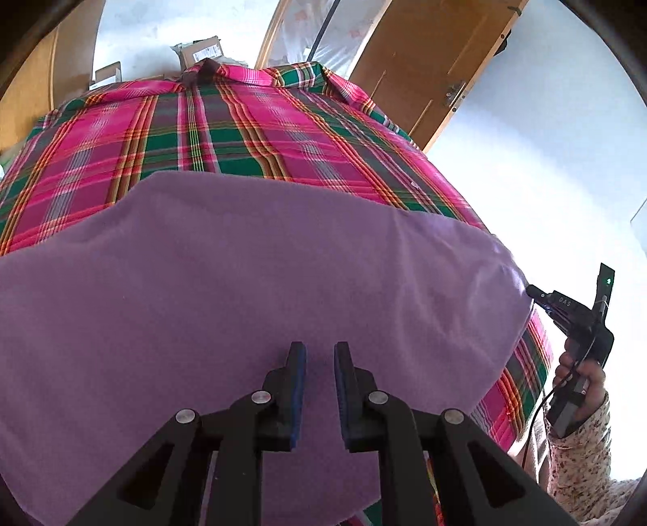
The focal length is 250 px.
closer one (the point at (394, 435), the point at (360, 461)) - The point at (394, 435).
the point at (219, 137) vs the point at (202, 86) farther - The point at (202, 86).
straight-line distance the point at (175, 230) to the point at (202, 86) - 0.407 m.
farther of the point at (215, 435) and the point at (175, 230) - The point at (175, 230).
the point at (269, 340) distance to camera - 0.118 m.
